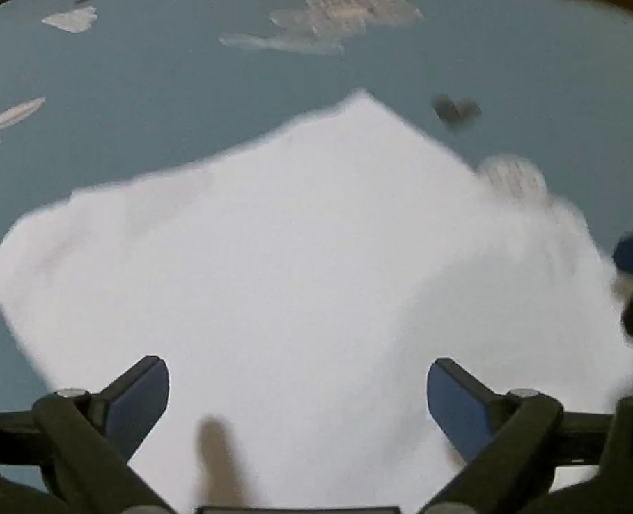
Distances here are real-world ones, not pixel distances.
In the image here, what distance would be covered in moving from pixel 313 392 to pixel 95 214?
0.17 m

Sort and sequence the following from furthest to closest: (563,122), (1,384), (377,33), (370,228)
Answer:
1. (377,33)
2. (563,122)
3. (370,228)
4. (1,384)

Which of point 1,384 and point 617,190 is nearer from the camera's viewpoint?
point 1,384

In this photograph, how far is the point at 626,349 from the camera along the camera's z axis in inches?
8.60

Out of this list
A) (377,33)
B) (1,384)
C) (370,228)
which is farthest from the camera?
(377,33)

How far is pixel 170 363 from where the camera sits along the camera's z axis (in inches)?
8.47

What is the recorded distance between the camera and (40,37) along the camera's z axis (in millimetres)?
554

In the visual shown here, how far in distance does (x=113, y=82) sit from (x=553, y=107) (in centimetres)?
39.3

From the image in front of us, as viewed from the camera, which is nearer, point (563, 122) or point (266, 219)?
point (266, 219)

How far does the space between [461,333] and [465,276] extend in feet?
0.12

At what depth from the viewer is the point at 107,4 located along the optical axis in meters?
0.63

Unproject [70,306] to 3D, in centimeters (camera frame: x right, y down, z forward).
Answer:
(-12.5, 2.6, 23.8)

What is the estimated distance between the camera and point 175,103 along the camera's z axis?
0.40 metres

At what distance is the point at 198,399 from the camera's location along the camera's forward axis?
0.664ft

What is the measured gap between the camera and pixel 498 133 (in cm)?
35.1

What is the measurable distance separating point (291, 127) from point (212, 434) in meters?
0.23

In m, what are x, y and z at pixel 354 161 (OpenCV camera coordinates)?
(0.024, -0.059, 0.316)

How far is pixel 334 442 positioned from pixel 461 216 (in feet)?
0.50

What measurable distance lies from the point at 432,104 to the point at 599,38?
0.953 ft

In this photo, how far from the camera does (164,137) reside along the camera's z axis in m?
0.36

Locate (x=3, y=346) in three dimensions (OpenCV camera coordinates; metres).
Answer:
(-0.159, 0.047, 0.223)

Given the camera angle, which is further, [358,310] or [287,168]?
[287,168]

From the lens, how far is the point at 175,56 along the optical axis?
0.47 meters
